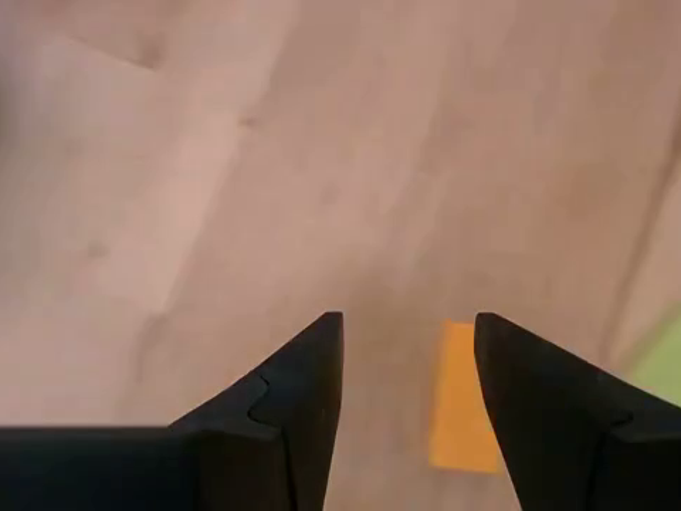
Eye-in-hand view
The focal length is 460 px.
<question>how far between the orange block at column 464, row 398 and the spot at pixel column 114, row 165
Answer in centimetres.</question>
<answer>17.7 cm.</answer>
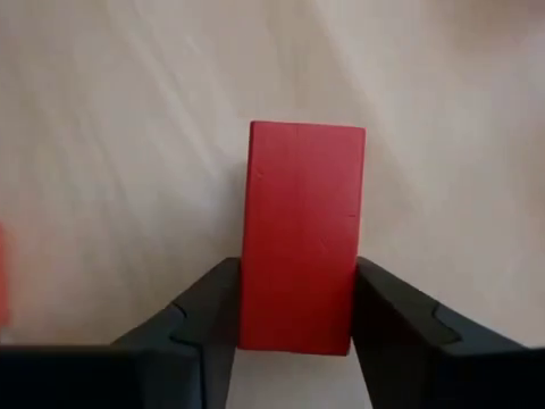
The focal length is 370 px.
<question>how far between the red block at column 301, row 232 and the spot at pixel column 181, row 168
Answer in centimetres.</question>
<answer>5.3 cm.</answer>
